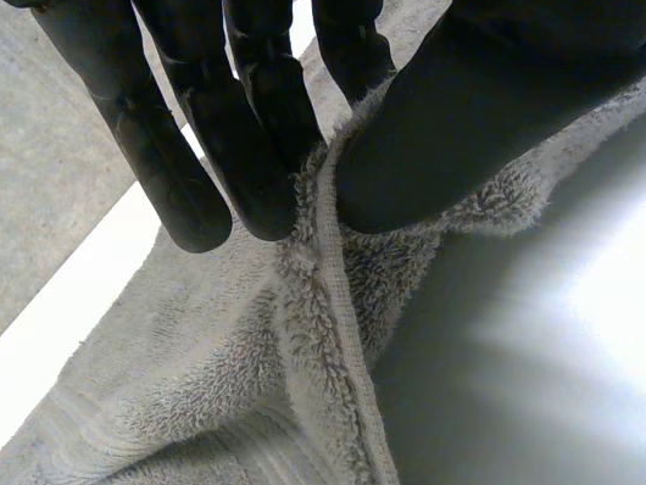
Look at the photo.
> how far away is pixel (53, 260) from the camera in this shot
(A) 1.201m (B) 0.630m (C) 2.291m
B
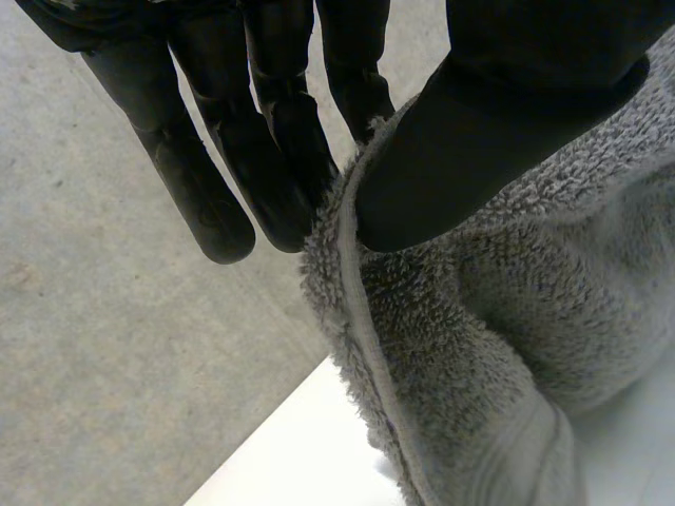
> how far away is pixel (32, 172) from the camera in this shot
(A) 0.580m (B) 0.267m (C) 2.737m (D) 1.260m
A
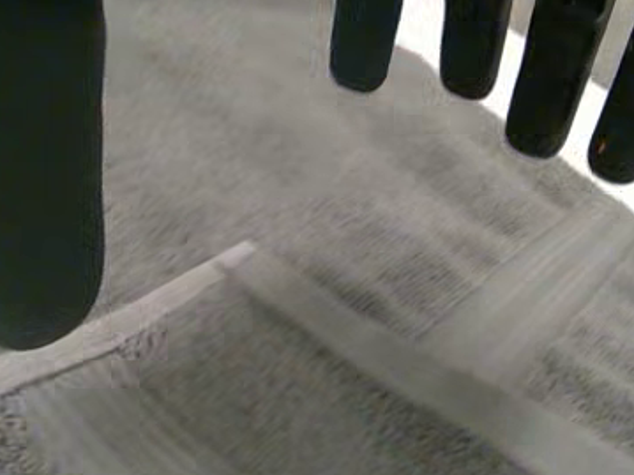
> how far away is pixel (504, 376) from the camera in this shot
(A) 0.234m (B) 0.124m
A
